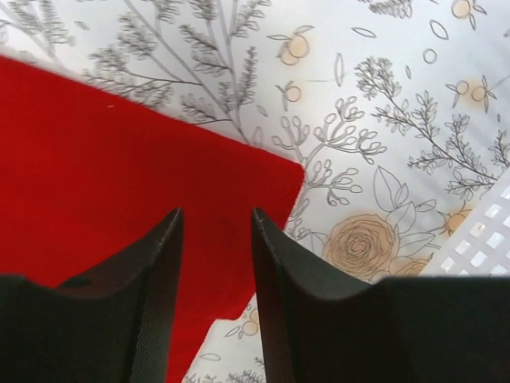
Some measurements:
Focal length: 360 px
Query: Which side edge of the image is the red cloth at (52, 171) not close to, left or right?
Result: right
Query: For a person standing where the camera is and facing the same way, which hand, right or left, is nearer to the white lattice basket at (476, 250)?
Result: right
